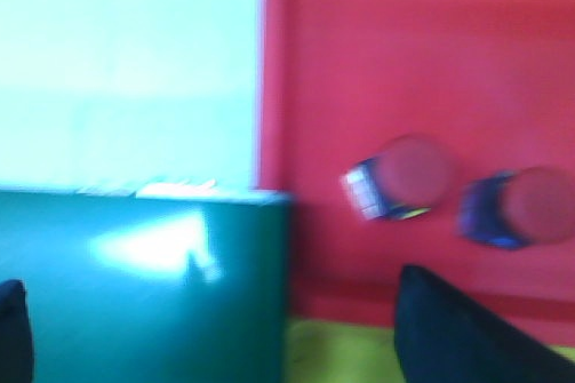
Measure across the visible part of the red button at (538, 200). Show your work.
Real size ≈ 3.6 cm
Endpoints: (538, 167), (538, 241)
Size in pixels = 241 - 167 = 74 px
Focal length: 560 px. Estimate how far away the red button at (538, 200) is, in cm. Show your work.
Distance = focal length * real size / size in pixels = 560 * 3.6 / 74 = 27.2 cm
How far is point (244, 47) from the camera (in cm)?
37.9
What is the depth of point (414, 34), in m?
0.37
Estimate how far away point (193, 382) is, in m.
0.28
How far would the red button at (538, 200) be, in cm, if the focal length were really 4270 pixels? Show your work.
Distance = focal length * real size / size in pixels = 4270 * 3.6 / 74 = 207.7 cm
